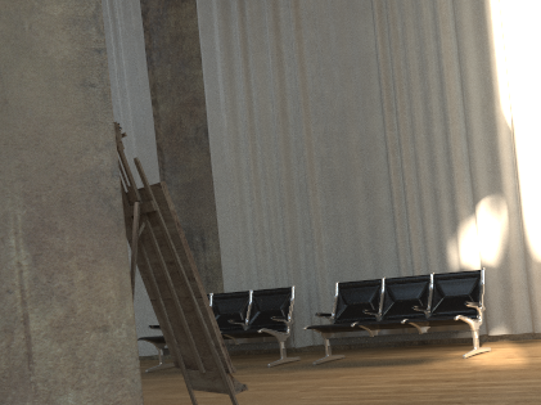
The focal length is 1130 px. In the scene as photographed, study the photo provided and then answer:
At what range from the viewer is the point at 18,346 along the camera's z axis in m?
4.58

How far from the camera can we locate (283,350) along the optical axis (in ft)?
40.6

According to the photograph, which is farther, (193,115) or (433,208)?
(193,115)

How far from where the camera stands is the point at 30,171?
15.5ft

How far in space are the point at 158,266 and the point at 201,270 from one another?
900 centimetres

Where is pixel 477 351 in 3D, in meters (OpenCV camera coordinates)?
(2.03, 1.46, 10.90)

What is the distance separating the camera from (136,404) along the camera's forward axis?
5031 mm

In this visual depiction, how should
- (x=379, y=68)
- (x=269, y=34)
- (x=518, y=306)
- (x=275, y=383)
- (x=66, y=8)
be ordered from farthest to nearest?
(x=269, y=34) → (x=379, y=68) → (x=518, y=306) → (x=275, y=383) → (x=66, y=8)

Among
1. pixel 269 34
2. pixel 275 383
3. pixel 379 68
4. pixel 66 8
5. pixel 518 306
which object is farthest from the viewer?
pixel 269 34

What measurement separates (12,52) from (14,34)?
0.25 ft

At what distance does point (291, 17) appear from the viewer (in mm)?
13427

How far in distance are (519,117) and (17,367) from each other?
319 inches

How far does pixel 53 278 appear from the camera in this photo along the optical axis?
475 centimetres

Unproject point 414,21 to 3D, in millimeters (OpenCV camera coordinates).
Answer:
(1596, -2004, 12506)

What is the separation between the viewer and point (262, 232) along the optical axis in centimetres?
1381

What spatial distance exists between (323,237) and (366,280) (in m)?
1.40

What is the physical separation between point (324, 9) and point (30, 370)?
921 cm

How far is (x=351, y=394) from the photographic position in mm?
8988

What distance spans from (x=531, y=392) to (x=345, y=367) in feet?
11.8

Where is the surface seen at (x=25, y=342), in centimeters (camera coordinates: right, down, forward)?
(-96, 56, 460)

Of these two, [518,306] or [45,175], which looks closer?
[45,175]

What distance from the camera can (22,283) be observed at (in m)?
4.63

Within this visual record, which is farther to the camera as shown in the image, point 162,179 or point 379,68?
point 162,179
